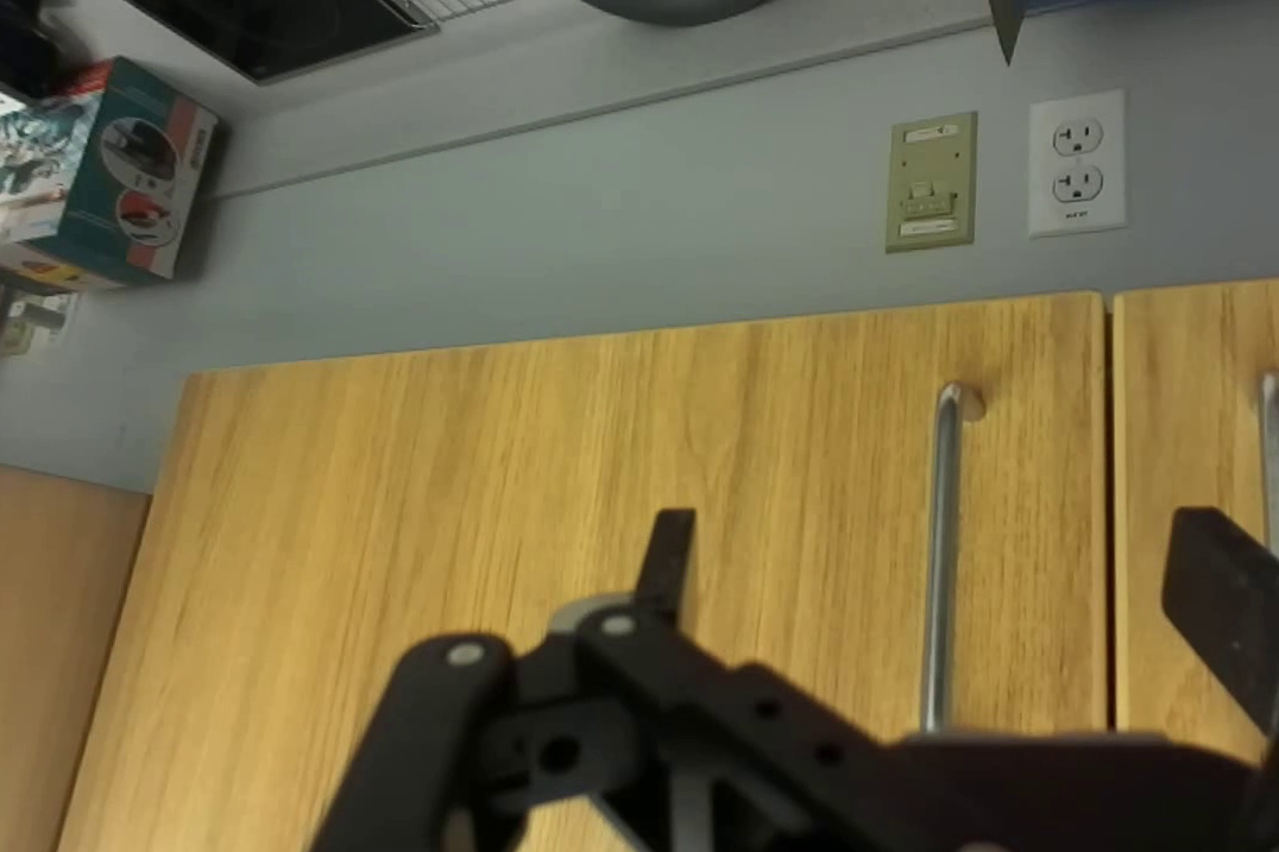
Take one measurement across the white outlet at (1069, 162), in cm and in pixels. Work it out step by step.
Real span ~ 6.6 cm
Edge pixels: (1029, 163), (1123, 162)
Span in the image = sqrt((1123 - 1029)**2 + (163 - 162)**2) = 94 px
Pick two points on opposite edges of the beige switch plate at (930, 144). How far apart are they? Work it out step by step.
Real span ~ 6.9 cm
Edge pixels: (889, 181), (974, 183)
Span in the image = sqrt((974 - 889)**2 + (183 - 181)**2) = 85 px
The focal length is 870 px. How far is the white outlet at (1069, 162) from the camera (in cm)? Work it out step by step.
Depth = focal length * real span / span in the image = 870 * 6.6 / 94 = 61.1 cm
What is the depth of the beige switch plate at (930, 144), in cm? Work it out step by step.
Depth = focal length * real span / span in the image = 870 * 6.9 / 85 = 70.6 cm
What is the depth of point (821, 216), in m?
0.739
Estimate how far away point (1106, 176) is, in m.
0.636
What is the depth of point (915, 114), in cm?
72.1
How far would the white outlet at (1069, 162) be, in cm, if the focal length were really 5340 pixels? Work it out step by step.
Depth = focal length * real span / span in the image = 5340 * 6.6 / 94 = 374.9 cm
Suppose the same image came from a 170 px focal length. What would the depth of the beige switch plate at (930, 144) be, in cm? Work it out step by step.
Depth = focal length * real span / span in the image = 170 * 6.9 / 85 = 13.8 cm
